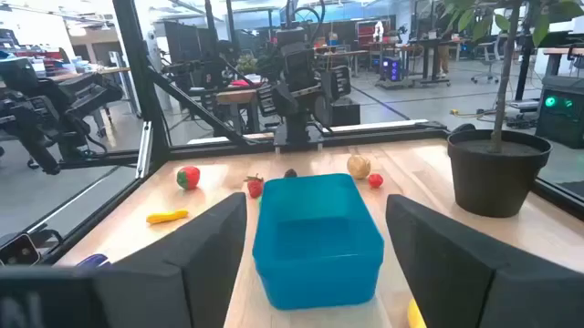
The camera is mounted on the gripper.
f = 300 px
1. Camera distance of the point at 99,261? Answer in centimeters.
Its depth is about 36.1 centimeters.
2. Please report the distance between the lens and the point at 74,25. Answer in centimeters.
The point at 74,25 sits about 420.4 centimeters away.
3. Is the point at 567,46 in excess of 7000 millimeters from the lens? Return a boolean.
False
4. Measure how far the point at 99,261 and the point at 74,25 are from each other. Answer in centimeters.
Roughly 521.7 centimeters in a straight line.
